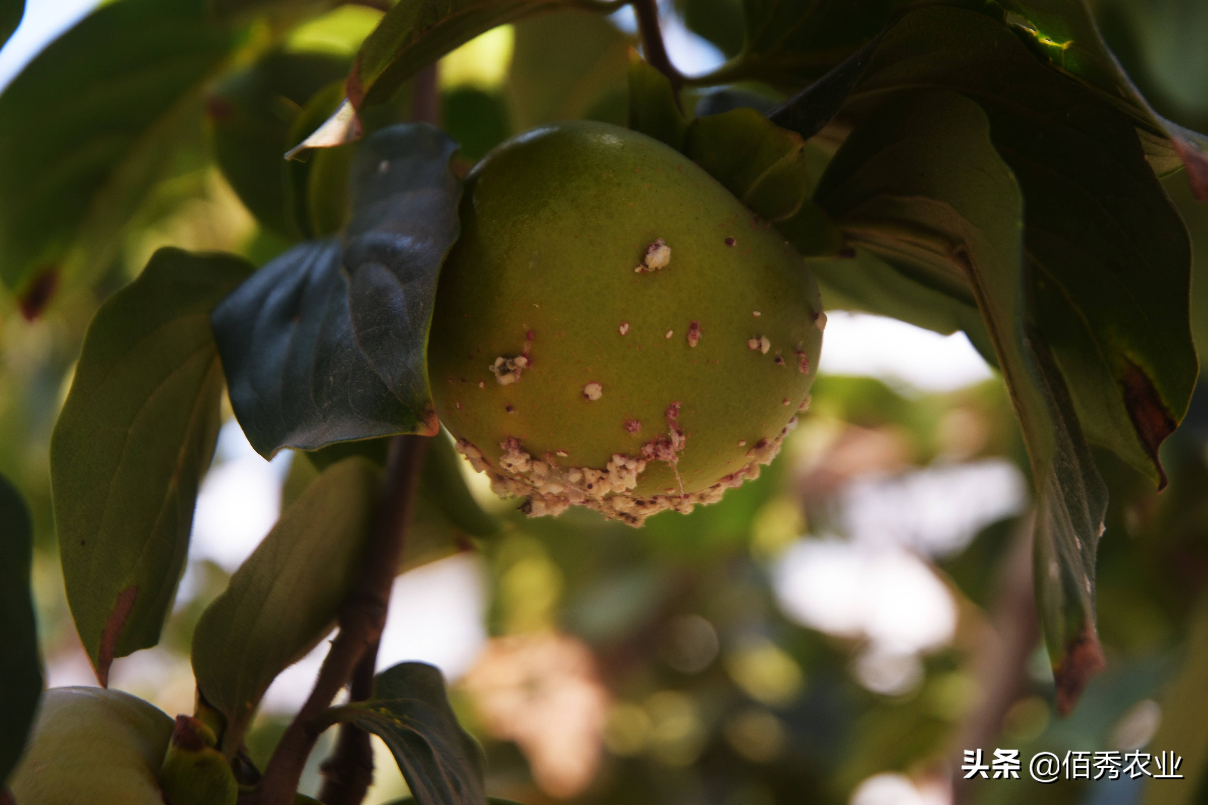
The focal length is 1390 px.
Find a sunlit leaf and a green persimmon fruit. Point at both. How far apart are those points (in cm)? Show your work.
Sunlit leaf: at (977, 256), depth ≈ 22.9 cm
Green persimmon fruit: at (616, 325), depth ≈ 23.7 cm
Difference in the image plane ≈ 6.1 cm
Depth difference = 23.7 − 22.9 = 0.8 cm
Distance = √(difference in the image plane² + depth difference²) = √(6.1² + 0.8²) = 6.2 cm
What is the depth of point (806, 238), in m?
0.271
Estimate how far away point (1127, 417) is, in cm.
25.7
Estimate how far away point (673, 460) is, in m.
0.245
